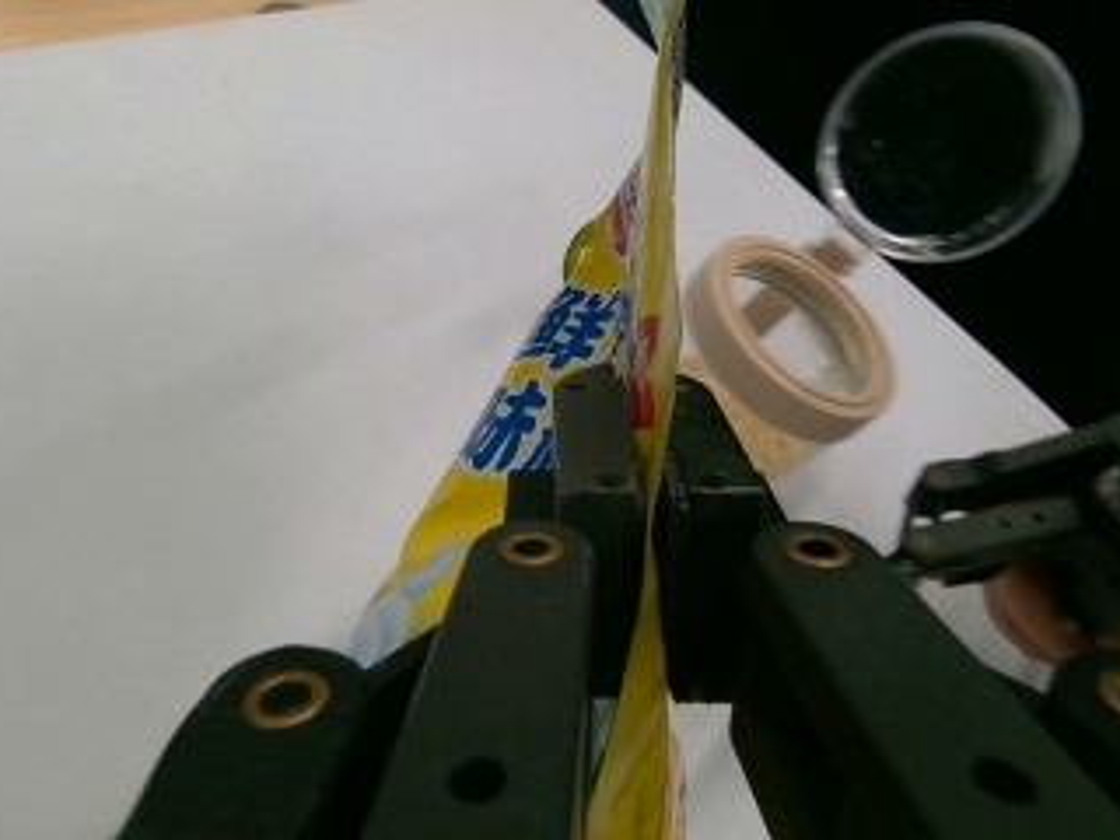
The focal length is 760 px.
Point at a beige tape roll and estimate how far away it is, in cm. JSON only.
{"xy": [820, 414], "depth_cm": 24.2}
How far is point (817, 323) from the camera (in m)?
0.290
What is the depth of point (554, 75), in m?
0.460
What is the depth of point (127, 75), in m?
0.311
